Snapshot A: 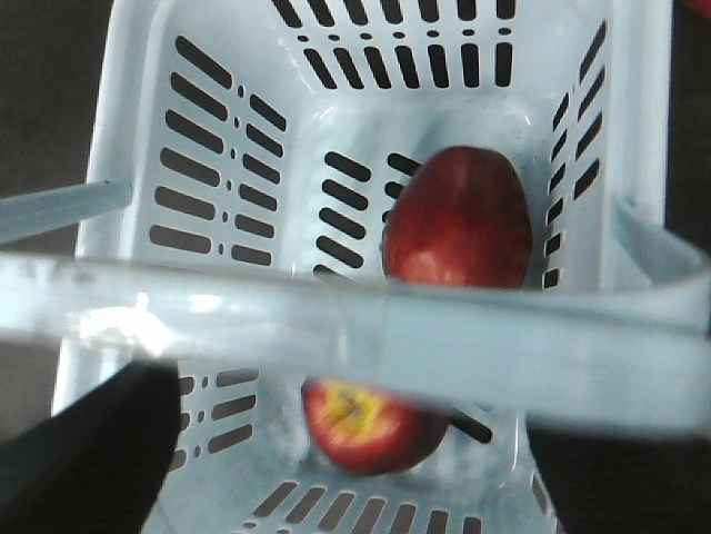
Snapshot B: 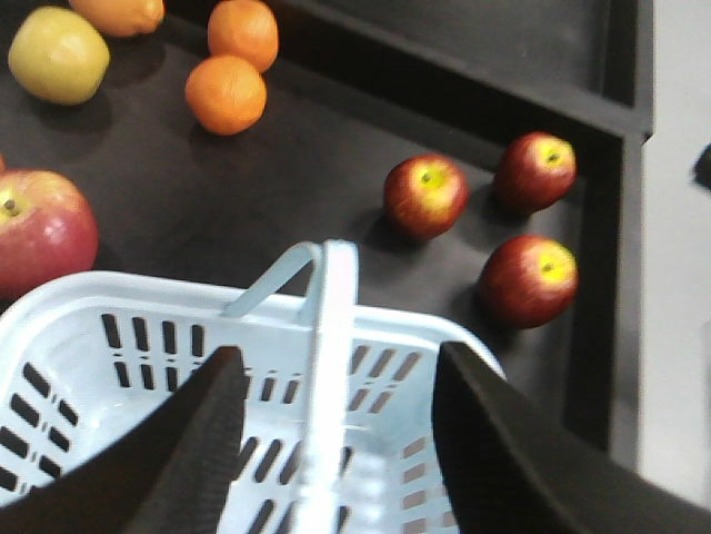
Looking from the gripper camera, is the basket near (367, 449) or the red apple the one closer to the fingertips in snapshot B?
basket
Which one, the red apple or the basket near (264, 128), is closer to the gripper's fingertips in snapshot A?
red apple
